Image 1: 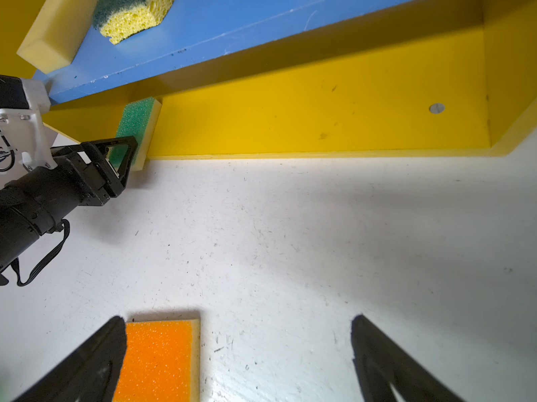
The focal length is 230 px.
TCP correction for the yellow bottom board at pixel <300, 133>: Right: 6.9 cm / up: 3.6 cm
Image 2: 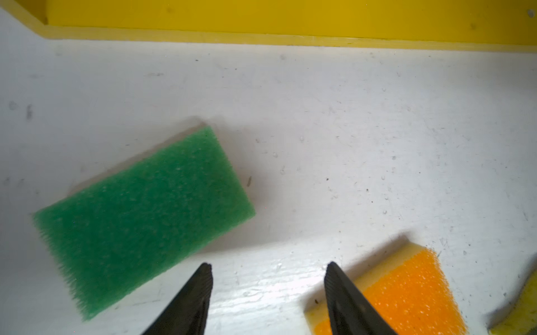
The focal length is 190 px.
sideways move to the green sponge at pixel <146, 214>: Left: 7.6 cm
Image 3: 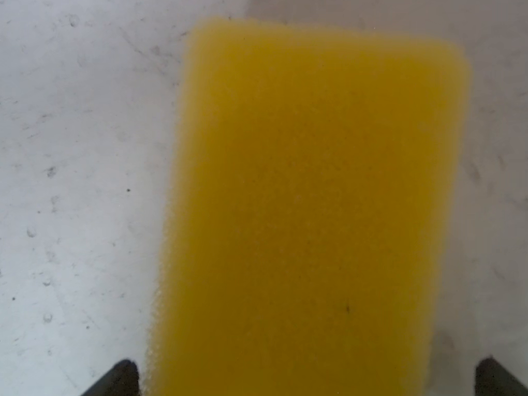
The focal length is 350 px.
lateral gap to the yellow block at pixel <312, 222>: Right: 0.2 cm
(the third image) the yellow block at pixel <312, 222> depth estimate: 8.4 cm
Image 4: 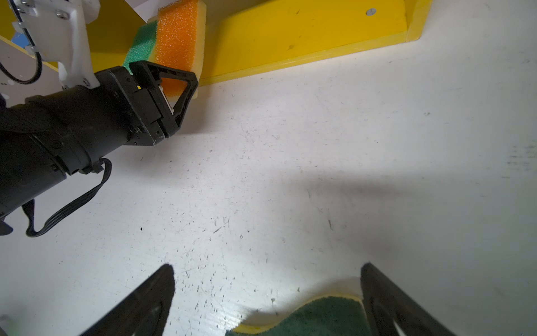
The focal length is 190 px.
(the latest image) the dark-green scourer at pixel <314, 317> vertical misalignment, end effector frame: Down: 6.2 cm
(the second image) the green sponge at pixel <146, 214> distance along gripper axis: 3.3 cm
